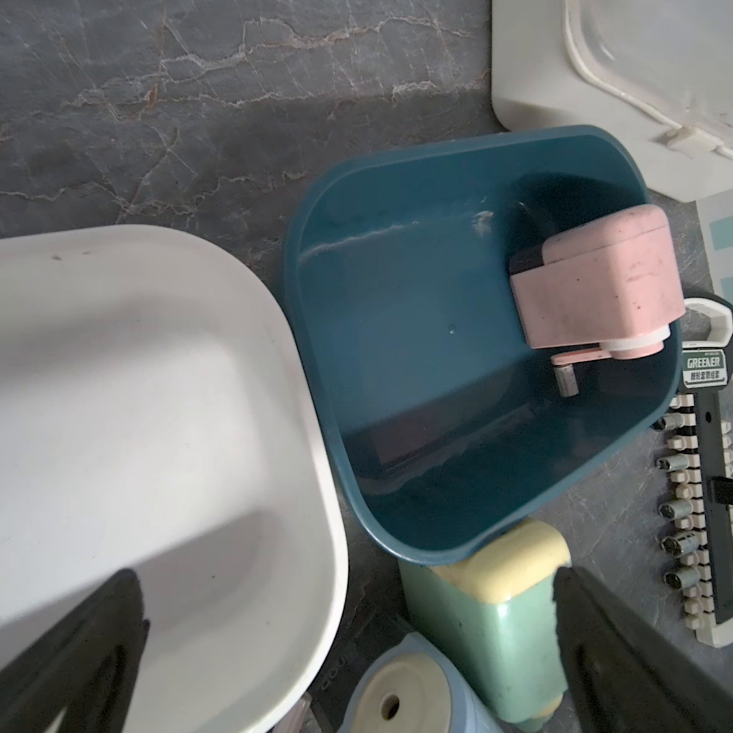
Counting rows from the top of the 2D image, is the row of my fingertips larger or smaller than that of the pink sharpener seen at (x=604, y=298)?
larger
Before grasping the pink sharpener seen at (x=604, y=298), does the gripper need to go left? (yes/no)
no
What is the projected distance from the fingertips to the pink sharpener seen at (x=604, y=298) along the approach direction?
15.7cm
